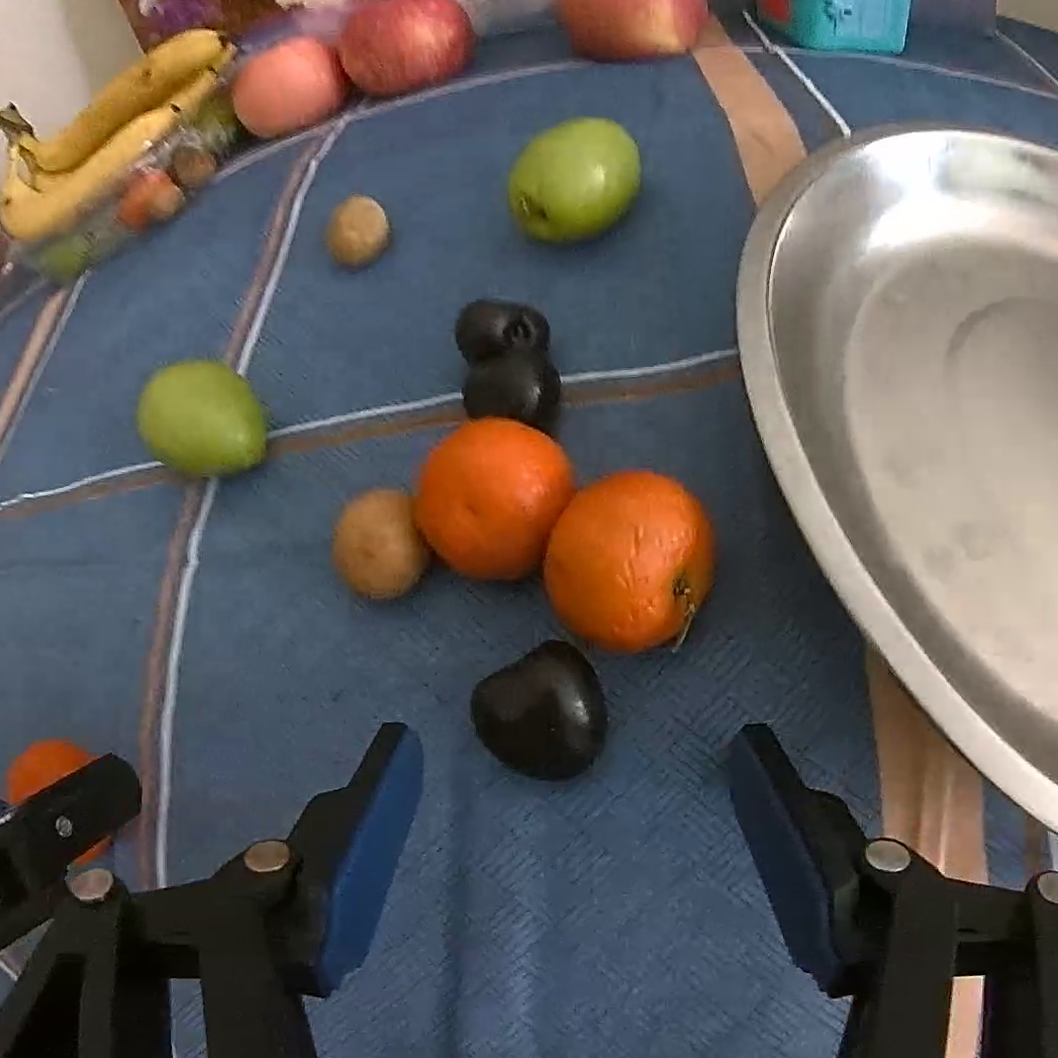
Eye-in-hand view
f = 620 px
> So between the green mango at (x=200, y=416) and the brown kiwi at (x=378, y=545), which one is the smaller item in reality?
brown kiwi
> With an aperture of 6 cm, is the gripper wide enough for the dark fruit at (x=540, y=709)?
yes
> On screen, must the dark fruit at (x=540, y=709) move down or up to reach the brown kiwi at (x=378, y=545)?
up
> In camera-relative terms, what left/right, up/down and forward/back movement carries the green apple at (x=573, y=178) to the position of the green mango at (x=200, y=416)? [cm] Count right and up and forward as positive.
(-10.9, -7.2, -0.3)
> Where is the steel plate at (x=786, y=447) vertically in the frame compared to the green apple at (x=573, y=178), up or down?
down
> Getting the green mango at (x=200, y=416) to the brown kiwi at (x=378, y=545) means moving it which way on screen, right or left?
right
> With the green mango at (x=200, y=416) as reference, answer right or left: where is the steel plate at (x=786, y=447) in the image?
right
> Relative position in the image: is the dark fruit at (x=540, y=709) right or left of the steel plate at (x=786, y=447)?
left
